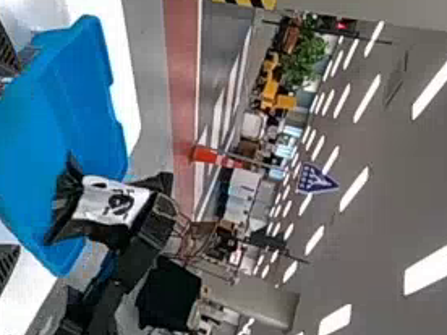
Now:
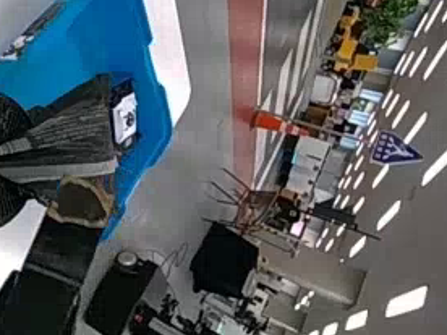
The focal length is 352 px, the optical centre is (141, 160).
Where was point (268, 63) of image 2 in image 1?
[203, 103]
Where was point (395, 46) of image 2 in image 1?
[309, 88]
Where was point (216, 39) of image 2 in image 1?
[156, 78]
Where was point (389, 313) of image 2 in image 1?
[321, 333]
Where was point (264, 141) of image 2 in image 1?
[202, 174]
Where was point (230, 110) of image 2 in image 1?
[171, 145]
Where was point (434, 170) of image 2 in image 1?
[348, 198]
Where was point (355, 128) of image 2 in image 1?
[281, 160]
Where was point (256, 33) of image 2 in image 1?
[192, 75]
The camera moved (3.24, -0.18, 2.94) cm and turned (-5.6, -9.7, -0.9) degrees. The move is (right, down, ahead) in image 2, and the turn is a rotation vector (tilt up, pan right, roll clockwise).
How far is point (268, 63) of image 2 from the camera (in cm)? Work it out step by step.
In image 1: (203, 103)
Lens distortion: small
With the camera's turn undone = (203, 103) rotated by (5.6, 9.7, 0.9) degrees = (270, 65)
Disparity in x = 270 − 268 = 2 px, too small to triangulate
Estimated depth ≈ 455.6 cm
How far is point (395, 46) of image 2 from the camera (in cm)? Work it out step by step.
In image 1: (309, 88)
Lens distortion: small
With the camera's turn undone = (309, 88) rotated by (5.6, 9.7, 0.9) degrees = (397, 45)
Disparity in x = 397 − 395 = 2 px, too small to triangulate
Estimated depth ≈ 860.1 cm
